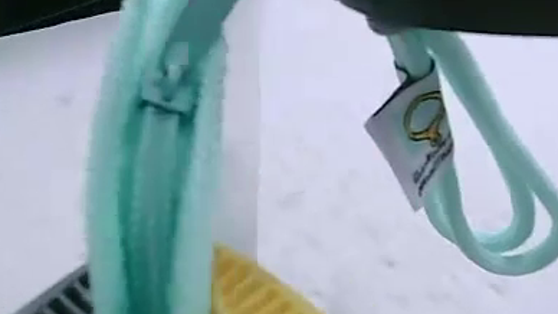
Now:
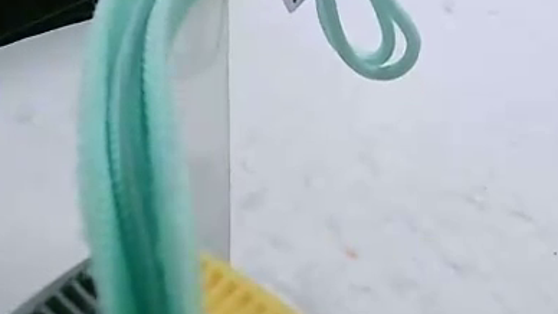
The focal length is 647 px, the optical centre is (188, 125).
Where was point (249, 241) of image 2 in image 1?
[284, 241]
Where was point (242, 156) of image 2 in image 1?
[280, 155]
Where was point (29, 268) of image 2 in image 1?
[62, 249]
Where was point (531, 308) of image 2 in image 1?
out of view
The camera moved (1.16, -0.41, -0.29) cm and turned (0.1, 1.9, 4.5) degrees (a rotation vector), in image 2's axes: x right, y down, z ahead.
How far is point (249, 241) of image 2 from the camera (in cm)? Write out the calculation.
Match in image 1: (284, 241)
Lens distortion: small
Corrected for the turn = (284, 241) rotated by (-0.1, -1.9, -4.5) degrees = (271, 235)
Parallax in x = 271 - 249 = 22 px
Pixels from centre = 271 - 188 = 83 px
Depth = (focal length × move right - pixels from centre × move ahead) / parallax = (647 × 1.16 - 83 × (-0.29)) / 22 = (750.52 - (-24.07)) / 22 = 774.59 / 22 = 35.2 cm
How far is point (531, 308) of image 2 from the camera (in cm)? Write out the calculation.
Match in image 1: out of view, so can't triangulate
Depth ≈ 31.5 cm
